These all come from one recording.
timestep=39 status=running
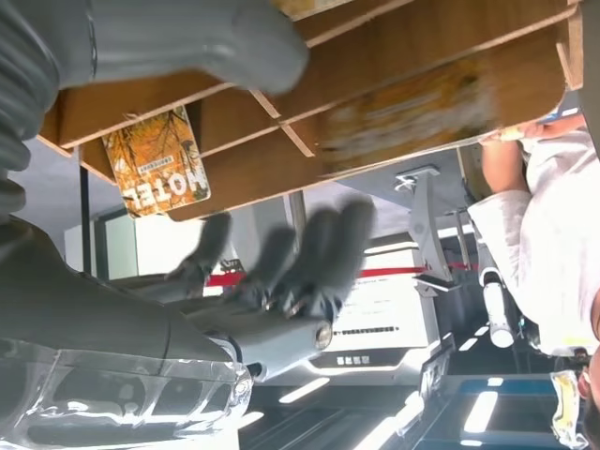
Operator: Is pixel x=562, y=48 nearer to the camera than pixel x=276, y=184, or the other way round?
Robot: pixel x=562, y=48
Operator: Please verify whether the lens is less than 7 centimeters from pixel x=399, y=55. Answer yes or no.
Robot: no
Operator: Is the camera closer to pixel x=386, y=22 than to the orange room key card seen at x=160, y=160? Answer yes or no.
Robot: yes
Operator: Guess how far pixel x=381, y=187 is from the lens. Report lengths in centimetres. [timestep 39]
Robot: roughly 326.8 centimeters
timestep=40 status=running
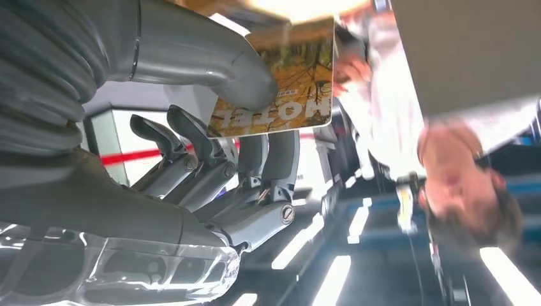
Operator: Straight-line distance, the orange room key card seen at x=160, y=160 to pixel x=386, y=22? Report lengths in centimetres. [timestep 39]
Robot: roughly 11.1 centimeters
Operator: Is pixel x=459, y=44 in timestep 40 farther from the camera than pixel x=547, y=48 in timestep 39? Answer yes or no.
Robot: yes
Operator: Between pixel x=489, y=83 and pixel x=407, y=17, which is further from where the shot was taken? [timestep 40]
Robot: pixel x=407, y=17
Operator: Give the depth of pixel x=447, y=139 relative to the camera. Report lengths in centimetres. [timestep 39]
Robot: roughly 11.4 centimeters
